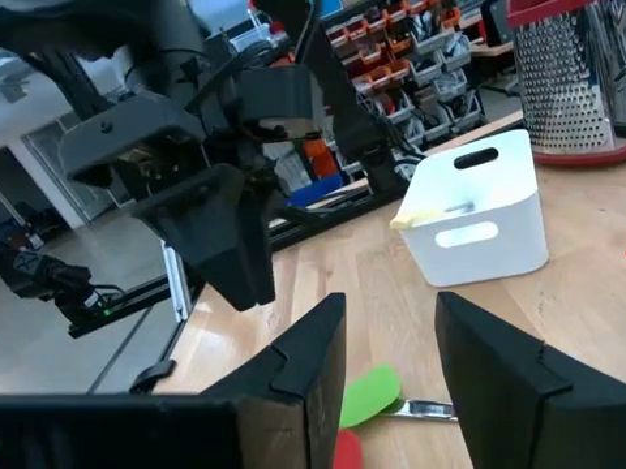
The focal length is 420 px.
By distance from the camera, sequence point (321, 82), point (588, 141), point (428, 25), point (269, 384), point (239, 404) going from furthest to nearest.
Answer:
point (428, 25) > point (321, 82) > point (588, 141) > point (269, 384) > point (239, 404)

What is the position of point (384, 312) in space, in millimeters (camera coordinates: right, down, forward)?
(76, 83, 445)

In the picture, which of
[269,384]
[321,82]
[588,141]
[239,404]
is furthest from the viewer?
[321,82]

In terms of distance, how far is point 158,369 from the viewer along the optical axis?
546 millimetres

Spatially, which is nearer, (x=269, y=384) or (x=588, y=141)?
(x=269, y=384)

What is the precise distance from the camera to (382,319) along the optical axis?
0.435 metres

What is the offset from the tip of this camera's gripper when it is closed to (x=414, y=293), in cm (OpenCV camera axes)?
(8.9, 4.5, 34.0)

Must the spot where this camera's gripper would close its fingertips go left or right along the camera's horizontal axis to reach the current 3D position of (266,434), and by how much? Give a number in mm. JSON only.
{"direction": "left", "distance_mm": 24}

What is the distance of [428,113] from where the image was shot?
2.201 m

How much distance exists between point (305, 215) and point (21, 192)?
534.2 centimetres

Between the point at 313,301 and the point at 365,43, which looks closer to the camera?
the point at 313,301

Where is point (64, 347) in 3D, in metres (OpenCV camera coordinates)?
(-1.748, 0.799, 3.128)

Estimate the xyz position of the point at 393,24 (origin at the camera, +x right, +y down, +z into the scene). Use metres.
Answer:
(0.391, -1.019, 2.018)

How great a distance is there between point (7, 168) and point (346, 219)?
541.7 centimetres

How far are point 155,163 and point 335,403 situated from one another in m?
0.163

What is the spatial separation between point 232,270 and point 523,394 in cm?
19.1

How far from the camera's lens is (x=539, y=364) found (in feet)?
0.210

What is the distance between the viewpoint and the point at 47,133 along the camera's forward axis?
16.059ft

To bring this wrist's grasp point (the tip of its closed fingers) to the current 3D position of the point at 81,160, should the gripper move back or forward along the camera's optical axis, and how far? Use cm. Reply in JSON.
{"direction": "forward", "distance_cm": 8.3}

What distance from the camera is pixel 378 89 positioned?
213.5 centimetres

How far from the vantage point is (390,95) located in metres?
2.160

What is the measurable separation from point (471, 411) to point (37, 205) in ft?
19.291

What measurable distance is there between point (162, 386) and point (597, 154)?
1.946 ft

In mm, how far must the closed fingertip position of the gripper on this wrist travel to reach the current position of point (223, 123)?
184

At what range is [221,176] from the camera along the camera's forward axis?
22.5cm

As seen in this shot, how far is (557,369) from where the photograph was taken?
0.203 ft

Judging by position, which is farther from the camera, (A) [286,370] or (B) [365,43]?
(B) [365,43]
